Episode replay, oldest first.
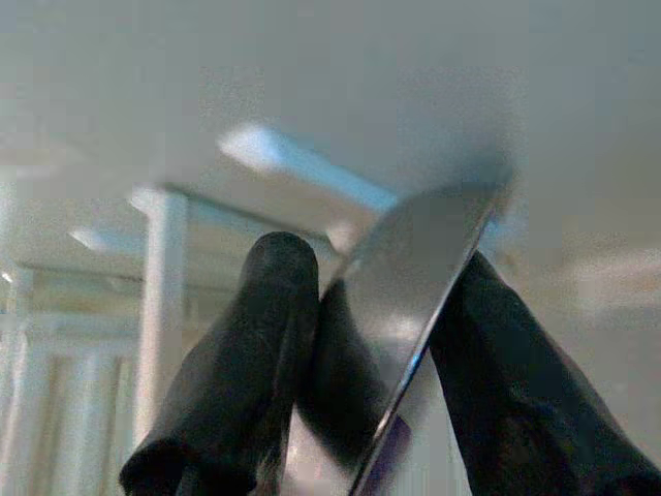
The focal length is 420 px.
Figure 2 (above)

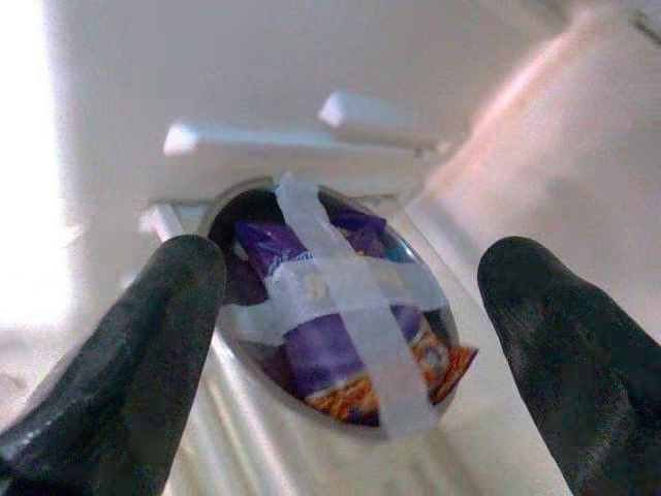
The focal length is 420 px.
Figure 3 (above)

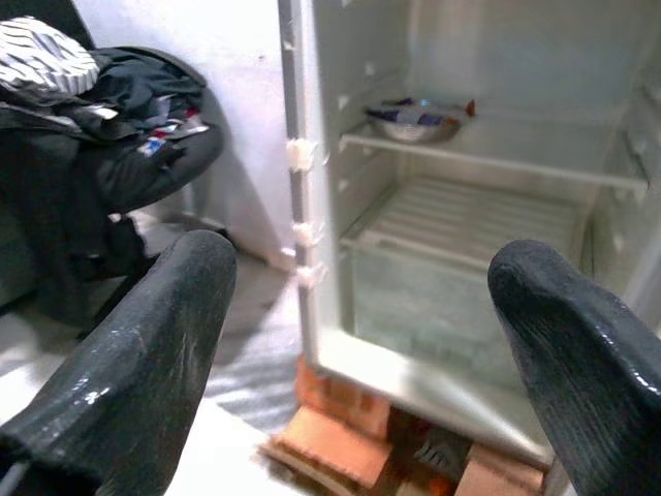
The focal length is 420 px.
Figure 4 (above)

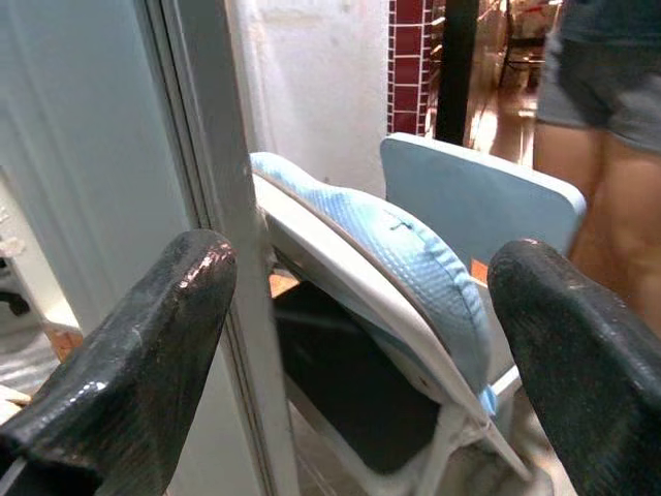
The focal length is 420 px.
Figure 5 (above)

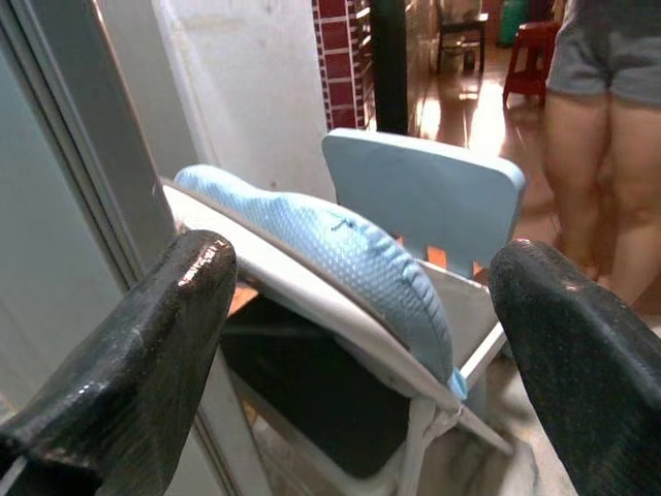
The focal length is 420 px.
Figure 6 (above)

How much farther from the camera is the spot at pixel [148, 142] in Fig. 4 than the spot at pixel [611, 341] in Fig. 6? 900 millimetres.
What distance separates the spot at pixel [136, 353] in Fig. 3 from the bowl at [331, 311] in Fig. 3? 153 millimetres.
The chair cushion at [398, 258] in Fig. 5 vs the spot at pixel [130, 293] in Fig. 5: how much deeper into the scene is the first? 283 millimetres.
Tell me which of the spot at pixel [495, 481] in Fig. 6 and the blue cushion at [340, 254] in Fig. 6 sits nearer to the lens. The blue cushion at [340, 254] in Fig. 6.
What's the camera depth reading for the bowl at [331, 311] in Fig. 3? 210 millimetres.
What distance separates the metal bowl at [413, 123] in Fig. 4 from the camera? 566 millimetres.
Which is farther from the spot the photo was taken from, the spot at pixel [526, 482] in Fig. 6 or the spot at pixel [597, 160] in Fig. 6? The spot at pixel [597, 160] in Fig. 6.
